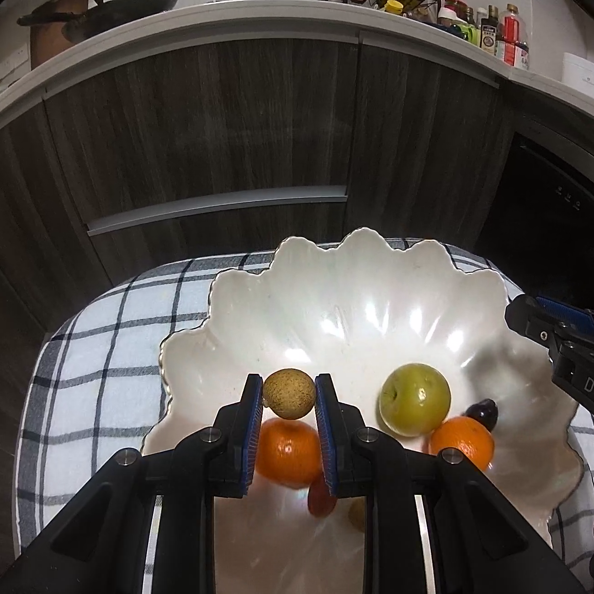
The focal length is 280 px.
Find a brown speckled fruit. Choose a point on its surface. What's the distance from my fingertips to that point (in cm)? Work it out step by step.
Where the fingertips would meet: at (287, 384), depth ≈ 13.1 cm
Brown speckled fruit: at (290, 395), depth ≈ 10.8 cm
Ahead = object depth - fingertip depth = 10.8 - 13.1 = -2.3 cm
Right of the fingertips ≈ 0.1 cm
Down from the fingertips ≈ -0.2 cm
Straight-line distance = sqrt(ahead^2 + right^2 + down^2) = sqrt((-2.3)^2 + 0.1^2 + (-0.2)^2) = 2.3 cm
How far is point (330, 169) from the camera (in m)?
0.50
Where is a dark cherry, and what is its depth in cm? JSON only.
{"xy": [483, 411], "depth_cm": 15.5}
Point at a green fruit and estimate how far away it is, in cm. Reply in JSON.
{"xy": [414, 400], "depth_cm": 14.6}
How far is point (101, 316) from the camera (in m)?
0.24
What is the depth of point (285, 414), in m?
0.11
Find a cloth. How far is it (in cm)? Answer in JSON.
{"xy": [97, 396], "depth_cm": 18.8}
